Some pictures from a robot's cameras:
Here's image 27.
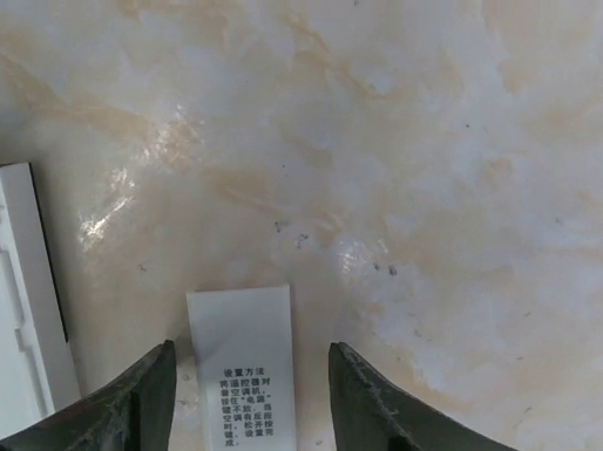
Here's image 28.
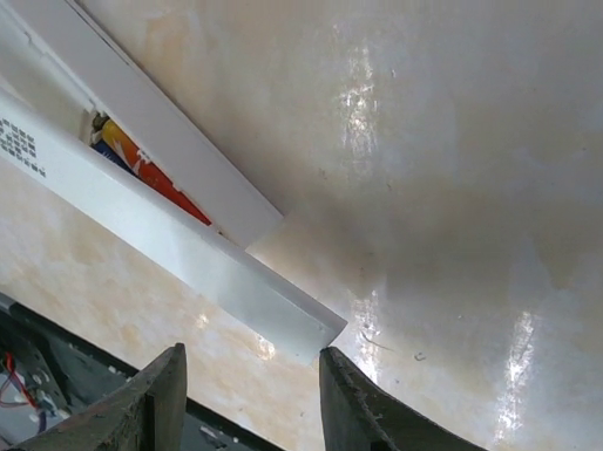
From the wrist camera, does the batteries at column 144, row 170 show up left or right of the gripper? Left.
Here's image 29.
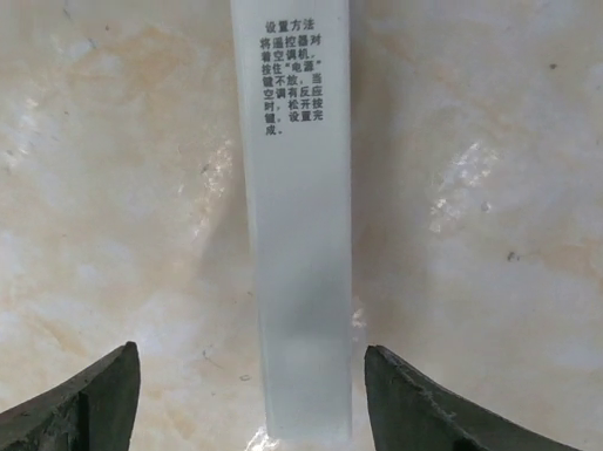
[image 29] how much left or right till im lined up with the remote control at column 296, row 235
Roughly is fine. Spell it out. Thirteen millimetres right.
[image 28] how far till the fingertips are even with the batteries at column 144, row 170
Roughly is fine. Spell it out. Thirty-nine millimetres.
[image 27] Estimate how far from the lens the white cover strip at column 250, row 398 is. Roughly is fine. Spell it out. One hundred fifty-seven millimetres.
